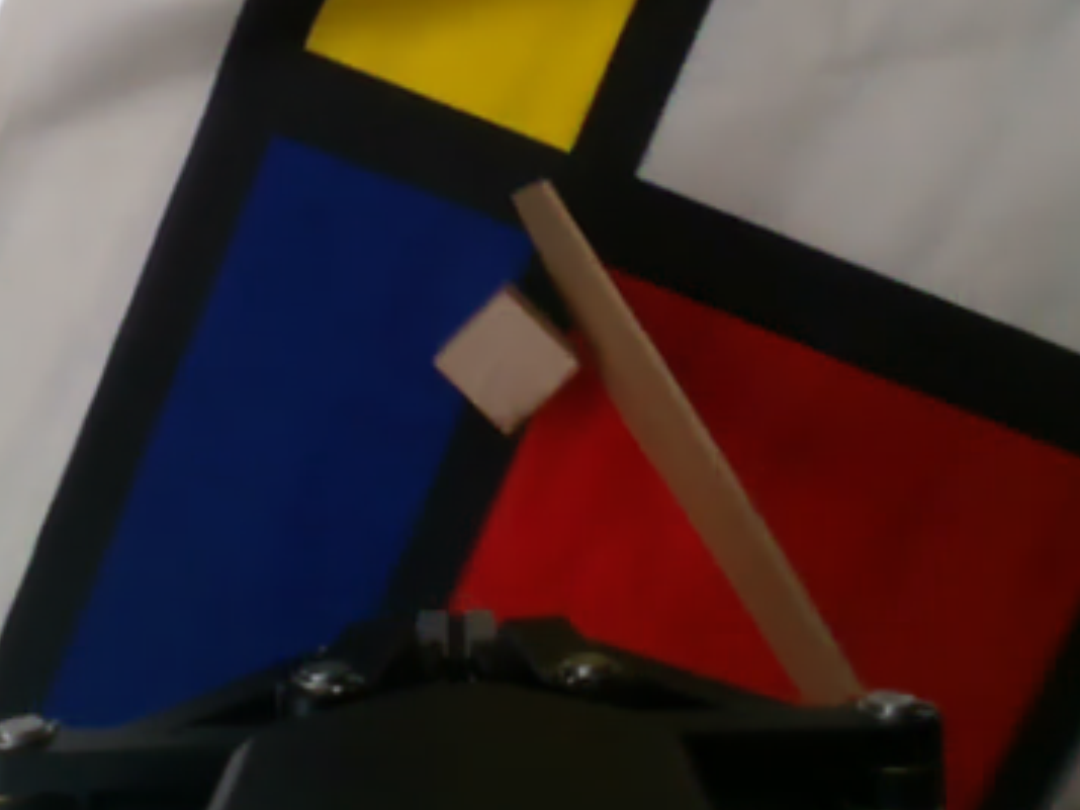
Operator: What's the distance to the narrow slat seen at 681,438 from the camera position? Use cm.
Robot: 33.5
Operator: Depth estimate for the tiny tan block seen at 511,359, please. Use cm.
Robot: 37.2
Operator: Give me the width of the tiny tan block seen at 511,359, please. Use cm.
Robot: 3.1
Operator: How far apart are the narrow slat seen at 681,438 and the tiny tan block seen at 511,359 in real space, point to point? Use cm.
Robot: 5.8
